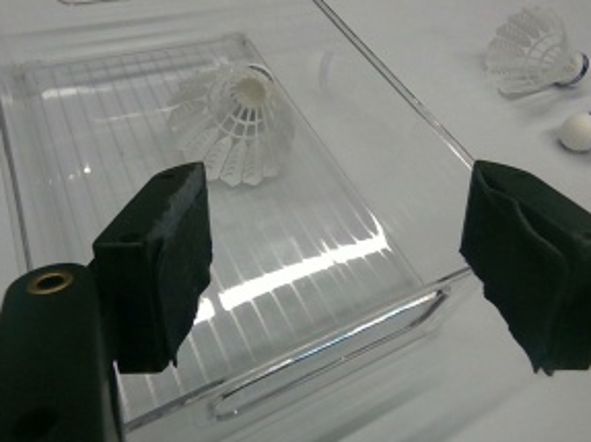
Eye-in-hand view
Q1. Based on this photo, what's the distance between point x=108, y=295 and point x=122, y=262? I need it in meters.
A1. 0.006 meters

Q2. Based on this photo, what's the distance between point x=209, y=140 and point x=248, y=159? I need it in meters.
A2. 0.024 meters

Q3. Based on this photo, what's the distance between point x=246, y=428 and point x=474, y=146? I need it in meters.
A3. 0.227 meters

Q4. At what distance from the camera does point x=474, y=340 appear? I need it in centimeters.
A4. 21.3 centimeters

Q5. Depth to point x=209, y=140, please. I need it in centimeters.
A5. 25.3 centimeters

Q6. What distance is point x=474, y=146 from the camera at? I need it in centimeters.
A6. 29.8 centimeters

